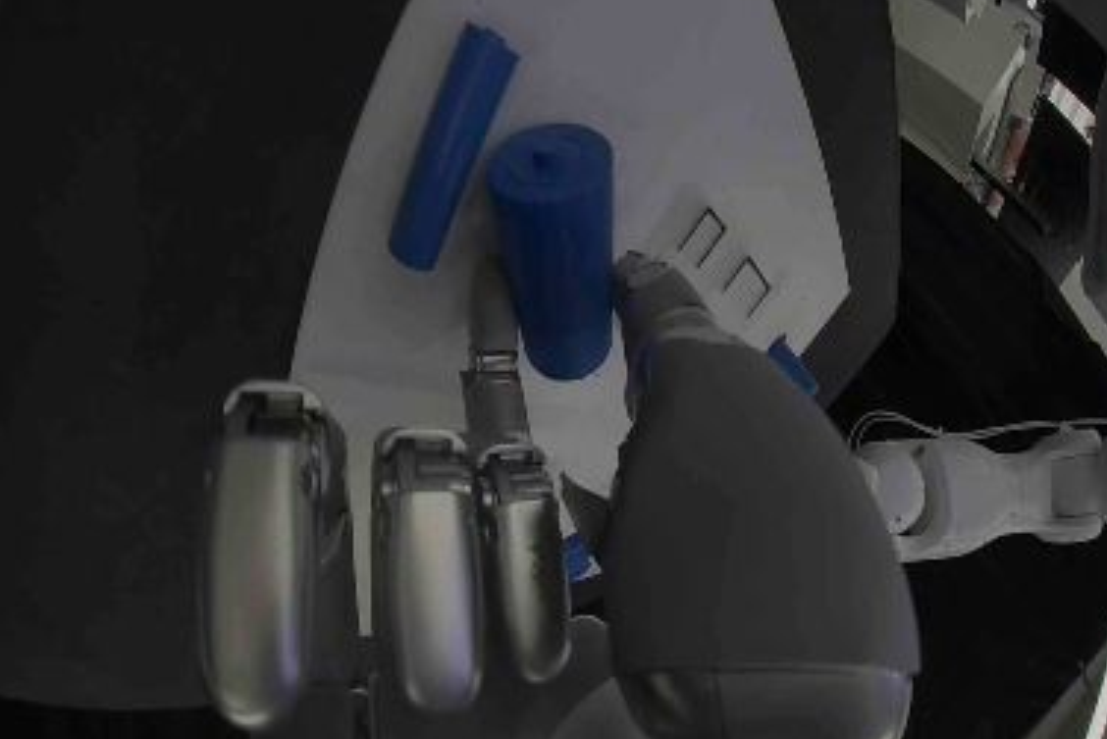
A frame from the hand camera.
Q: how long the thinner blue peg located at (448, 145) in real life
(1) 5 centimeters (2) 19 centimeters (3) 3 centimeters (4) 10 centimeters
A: 1
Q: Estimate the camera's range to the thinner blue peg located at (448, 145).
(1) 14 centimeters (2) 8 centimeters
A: 2
